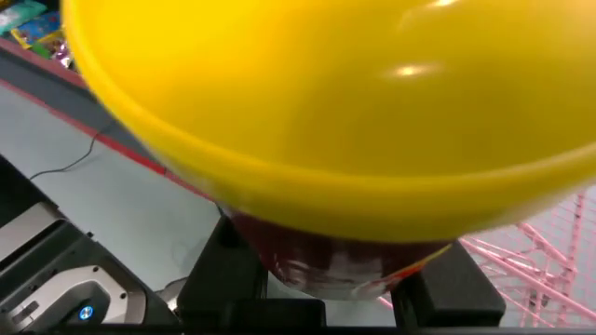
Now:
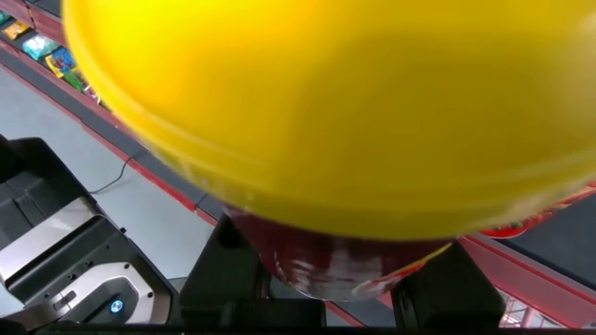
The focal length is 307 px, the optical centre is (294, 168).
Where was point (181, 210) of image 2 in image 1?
[150, 179]
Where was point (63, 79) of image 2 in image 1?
[30, 50]
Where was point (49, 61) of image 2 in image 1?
[15, 34]
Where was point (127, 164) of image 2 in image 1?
[95, 139]
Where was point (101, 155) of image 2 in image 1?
[67, 136]
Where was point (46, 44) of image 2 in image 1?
[10, 19]
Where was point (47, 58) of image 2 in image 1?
[13, 30]
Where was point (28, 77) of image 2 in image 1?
out of view
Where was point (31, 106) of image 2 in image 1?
out of view
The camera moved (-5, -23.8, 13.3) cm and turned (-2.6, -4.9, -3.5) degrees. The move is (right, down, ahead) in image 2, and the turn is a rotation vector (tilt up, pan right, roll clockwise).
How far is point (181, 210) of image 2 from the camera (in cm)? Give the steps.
Same point in image 1: (150, 179)
Lens distortion: small
Without the rotation = (150, 179) rotated by (2.6, 4.9, 3.5) degrees = (181, 157)
Parallax in y = 157 - 210 = -53 px
Pixels from centre = 157 - 168 = -11 px
Depth = (focal length * move down - pixels from centre * move ahead) / parallax = (307 * (-23.8) - (-11) * 13.3) / (-53) = (-7306.6 - (-146.3)) / (-53) = -7160.3 / (-53) = 135.1 cm
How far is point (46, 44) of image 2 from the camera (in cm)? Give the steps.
Same point in image 1: (10, 19)
Lens distortion: small
Without the rotation = (10, 19) rotated by (2.6, 4.9, 3.5) degrees = (59, -3)
Parallax in y = -3 - 44 = -47 px
Pixels from centre = -3 - 168 = -171 px
Depth = (focal length * move down - pixels from centre * move ahead) / parallax = (307 * (-23.8) - (-171) * 13.3) / (-47) = (-7306.6 - (-2274.3)) / (-47) = -5032.3 / (-47) = 107.1 cm
